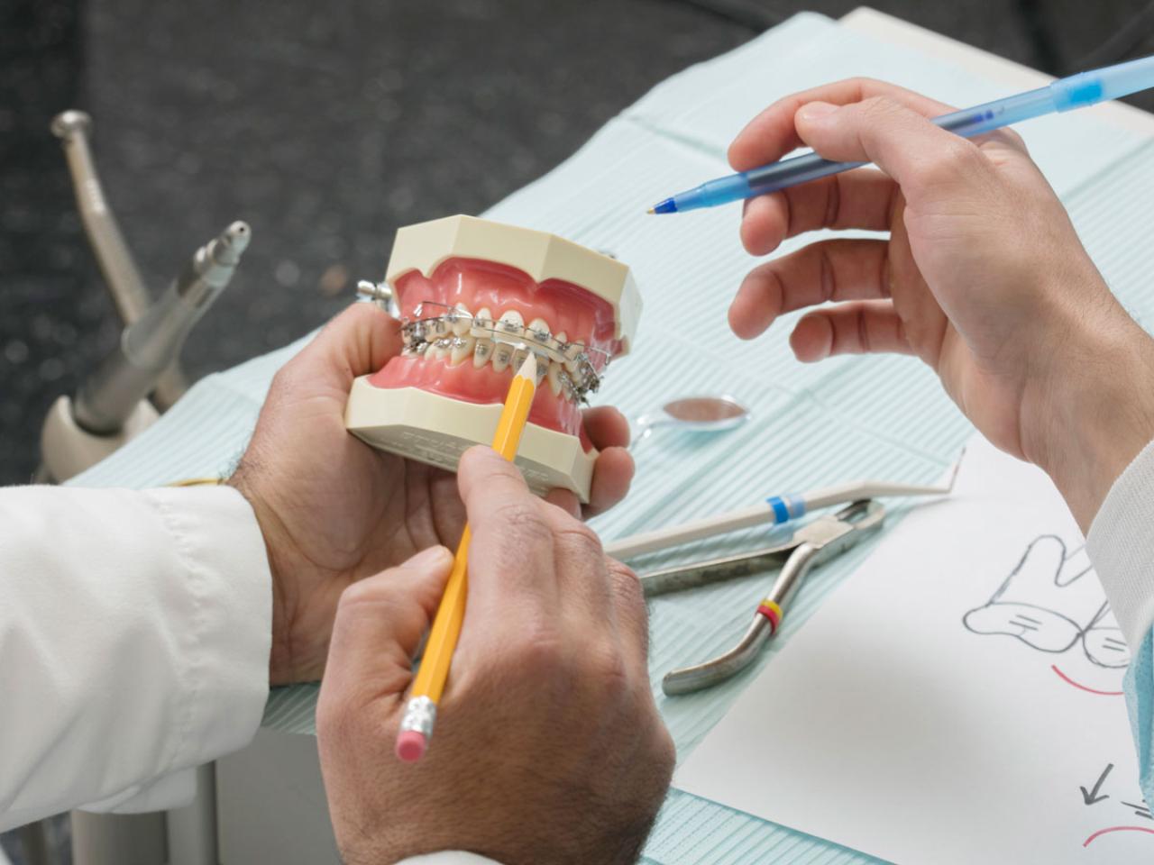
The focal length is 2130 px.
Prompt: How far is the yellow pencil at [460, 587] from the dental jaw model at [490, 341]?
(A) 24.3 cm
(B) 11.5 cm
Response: (B) 11.5 cm

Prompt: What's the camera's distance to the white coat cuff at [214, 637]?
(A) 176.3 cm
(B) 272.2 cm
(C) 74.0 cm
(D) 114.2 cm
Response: (C) 74.0 cm

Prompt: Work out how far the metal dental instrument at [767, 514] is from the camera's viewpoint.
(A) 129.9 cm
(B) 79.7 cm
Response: (B) 79.7 cm

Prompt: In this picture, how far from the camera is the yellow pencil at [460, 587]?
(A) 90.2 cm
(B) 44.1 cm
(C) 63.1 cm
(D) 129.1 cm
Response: (C) 63.1 cm

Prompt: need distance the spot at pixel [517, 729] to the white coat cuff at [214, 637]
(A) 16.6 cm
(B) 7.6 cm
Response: (A) 16.6 cm

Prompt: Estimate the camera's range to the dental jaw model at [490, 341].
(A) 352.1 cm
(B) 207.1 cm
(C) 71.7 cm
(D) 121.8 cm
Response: (C) 71.7 cm

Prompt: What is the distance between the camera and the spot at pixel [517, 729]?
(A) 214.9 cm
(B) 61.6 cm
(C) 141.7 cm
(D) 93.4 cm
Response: (B) 61.6 cm

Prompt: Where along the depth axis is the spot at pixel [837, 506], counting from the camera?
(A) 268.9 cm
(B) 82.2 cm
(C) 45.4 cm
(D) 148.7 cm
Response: (B) 82.2 cm

